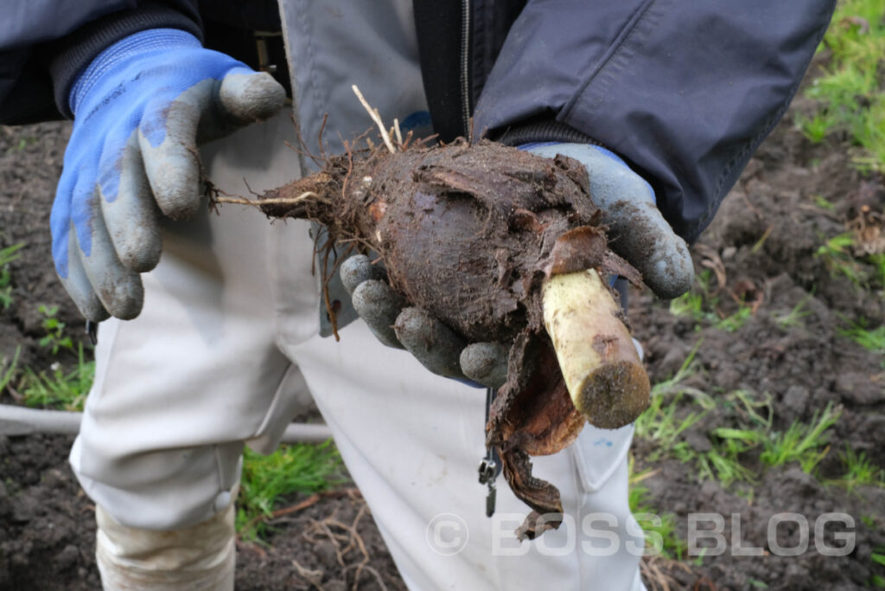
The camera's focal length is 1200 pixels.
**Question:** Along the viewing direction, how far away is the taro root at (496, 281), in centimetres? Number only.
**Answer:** 54.7

